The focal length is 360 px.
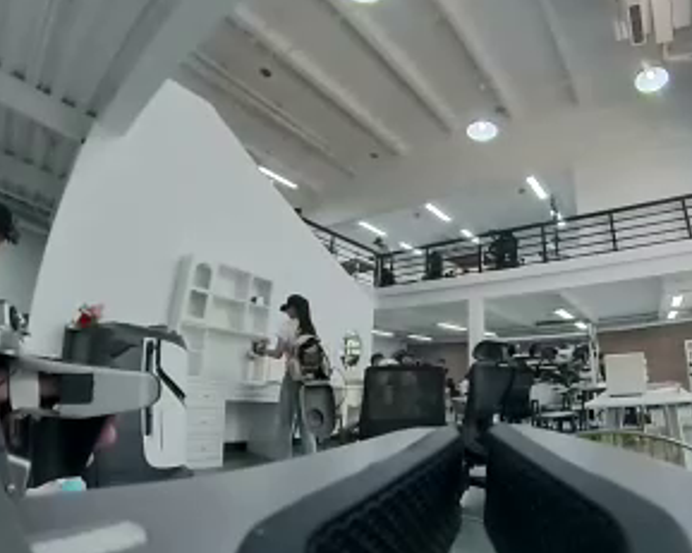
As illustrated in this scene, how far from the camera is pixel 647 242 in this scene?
414.9 cm

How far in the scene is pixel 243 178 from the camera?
13.976ft

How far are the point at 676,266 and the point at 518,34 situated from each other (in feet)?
14.294

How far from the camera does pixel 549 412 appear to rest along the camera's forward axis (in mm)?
3630

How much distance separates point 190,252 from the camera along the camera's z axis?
12.197 ft

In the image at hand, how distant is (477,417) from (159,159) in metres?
3.655

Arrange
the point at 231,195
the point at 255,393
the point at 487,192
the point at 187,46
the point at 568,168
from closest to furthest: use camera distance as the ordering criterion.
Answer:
the point at 187,46, the point at 255,393, the point at 231,195, the point at 568,168, the point at 487,192

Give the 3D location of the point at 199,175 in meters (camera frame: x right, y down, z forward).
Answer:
(-1.577, -1.019, 3.874)

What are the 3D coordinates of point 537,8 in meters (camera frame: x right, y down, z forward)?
(2.486, -3.934, 3.888)

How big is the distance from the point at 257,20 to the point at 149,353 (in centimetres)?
537.3

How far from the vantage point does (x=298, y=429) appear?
344.2 cm

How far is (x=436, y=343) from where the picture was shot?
9675 millimetres

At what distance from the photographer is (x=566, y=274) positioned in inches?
191.11

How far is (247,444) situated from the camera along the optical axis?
379.9cm

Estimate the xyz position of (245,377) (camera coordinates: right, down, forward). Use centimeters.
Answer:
(-106.1, 102.8, 387.5)

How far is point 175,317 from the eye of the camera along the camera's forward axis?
11.391ft

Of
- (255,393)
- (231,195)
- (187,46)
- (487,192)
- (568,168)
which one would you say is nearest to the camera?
(187,46)

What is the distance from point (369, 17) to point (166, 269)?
4.533m

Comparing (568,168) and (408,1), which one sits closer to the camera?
(408,1)

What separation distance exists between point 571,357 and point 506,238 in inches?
104.15

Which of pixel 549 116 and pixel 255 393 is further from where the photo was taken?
pixel 549 116

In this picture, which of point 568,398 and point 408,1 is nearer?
point 568,398

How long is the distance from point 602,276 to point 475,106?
13.400 ft
